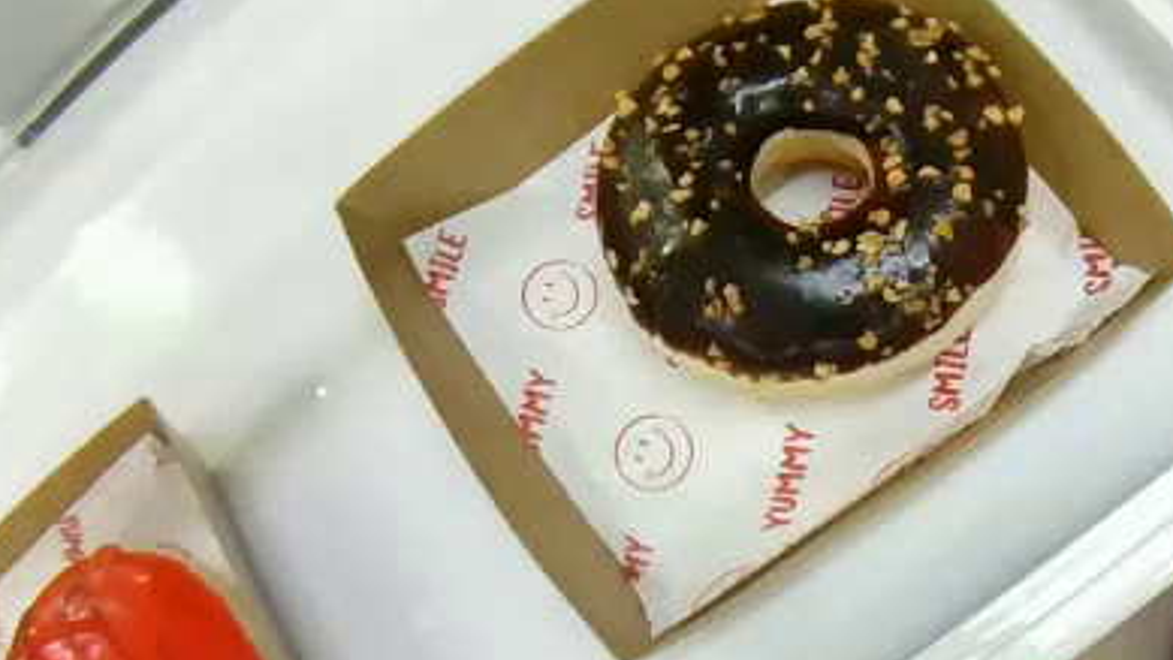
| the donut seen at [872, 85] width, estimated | 9 centimetres. |
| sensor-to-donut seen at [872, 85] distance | 22 centimetres. |
